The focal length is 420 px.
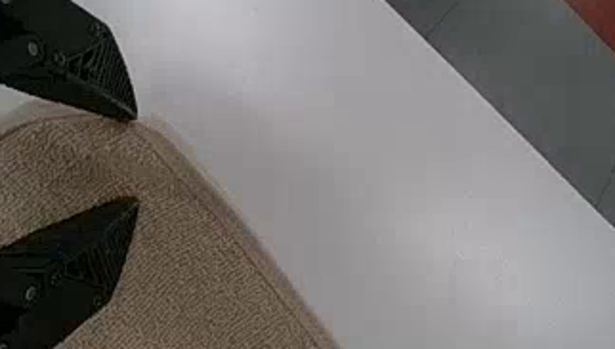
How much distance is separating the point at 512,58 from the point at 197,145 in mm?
1550

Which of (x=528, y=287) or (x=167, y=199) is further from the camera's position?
(x=528, y=287)

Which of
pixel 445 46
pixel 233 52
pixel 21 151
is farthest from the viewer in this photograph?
pixel 445 46

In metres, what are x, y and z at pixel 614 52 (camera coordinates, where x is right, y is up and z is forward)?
(1.224, 0.491, 1.713)

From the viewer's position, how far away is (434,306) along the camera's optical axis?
0.24m

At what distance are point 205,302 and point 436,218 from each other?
0.469 ft

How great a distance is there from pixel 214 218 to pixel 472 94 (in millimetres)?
191

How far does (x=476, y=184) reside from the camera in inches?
10.62

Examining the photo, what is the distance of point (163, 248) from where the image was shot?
0.19 metres

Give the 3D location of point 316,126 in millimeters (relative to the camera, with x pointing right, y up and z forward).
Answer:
(4, 27, 238)

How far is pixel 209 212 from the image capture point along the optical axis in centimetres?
20.5

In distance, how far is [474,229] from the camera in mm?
262

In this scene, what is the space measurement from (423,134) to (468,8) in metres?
1.42

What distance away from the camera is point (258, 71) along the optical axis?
23.1 cm

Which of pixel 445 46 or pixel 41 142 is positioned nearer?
pixel 41 142

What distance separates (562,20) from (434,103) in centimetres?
173.2

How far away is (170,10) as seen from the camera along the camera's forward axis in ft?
0.72

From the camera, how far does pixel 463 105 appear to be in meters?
0.28

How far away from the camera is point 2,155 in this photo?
0.585ft

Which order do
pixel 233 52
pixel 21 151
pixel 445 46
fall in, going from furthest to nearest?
pixel 445 46, pixel 233 52, pixel 21 151

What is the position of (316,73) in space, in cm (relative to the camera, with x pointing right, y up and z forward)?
(0.5, 6.0, 24.5)

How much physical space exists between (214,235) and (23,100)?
0.367 feet
